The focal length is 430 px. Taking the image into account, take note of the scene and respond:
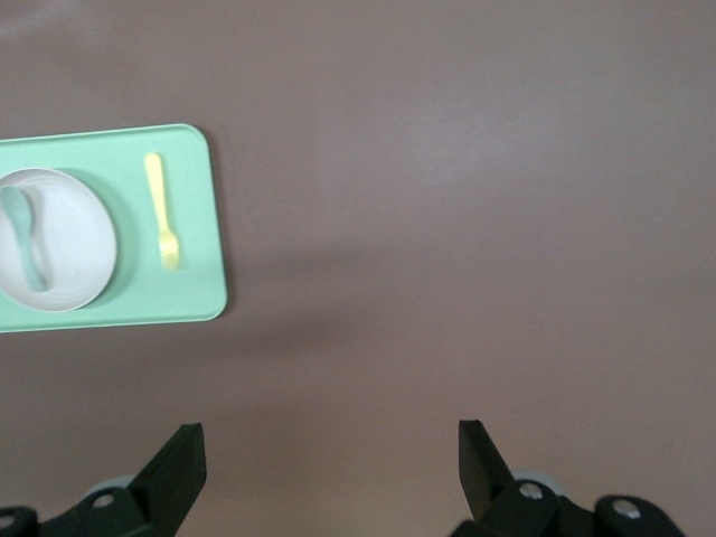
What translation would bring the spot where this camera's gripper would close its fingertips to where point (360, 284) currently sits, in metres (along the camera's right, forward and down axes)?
(0.011, 0.430, -0.040)

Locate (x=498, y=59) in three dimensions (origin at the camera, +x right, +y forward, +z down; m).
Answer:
(0.170, 0.533, -0.261)

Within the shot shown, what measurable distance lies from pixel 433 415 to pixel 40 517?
25.64 inches

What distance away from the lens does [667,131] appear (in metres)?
0.535

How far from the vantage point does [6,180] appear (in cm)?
57.2

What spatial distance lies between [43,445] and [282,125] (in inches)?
24.29

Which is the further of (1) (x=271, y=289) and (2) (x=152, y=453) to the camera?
(2) (x=152, y=453)

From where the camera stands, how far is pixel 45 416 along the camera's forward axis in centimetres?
66.0

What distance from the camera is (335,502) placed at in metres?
0.657

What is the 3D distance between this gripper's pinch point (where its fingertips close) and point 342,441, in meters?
0.512

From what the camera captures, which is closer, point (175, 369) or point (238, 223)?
point (238, 223)

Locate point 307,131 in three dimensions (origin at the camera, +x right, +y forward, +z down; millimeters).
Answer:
(-70, 562, -180)

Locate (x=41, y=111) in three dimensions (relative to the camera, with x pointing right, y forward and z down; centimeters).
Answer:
(-42.9, 57.7, -21.4)

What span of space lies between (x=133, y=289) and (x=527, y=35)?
2.031 ft

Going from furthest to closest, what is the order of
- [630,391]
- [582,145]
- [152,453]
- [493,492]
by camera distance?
1. [152,453]
2. [630,391]
3. [582,145]
4. [493,492]

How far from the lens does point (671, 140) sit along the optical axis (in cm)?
53.7

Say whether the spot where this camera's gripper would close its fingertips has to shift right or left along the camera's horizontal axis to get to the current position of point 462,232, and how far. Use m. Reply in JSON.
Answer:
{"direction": "right", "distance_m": 0.145}

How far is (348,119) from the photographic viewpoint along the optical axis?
0.556 metres

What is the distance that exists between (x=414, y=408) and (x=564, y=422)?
0.213 metres

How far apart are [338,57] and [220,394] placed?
19.43 inches

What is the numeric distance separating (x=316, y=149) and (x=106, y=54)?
0.300 metres

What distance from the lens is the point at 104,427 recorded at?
658 millimetres

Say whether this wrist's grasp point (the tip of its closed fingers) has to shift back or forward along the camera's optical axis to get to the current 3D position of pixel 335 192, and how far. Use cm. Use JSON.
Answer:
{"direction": "forward", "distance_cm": 41.0}

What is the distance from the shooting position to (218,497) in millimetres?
667

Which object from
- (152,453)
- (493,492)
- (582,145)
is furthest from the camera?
(152,453)

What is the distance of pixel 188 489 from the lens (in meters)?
0.135
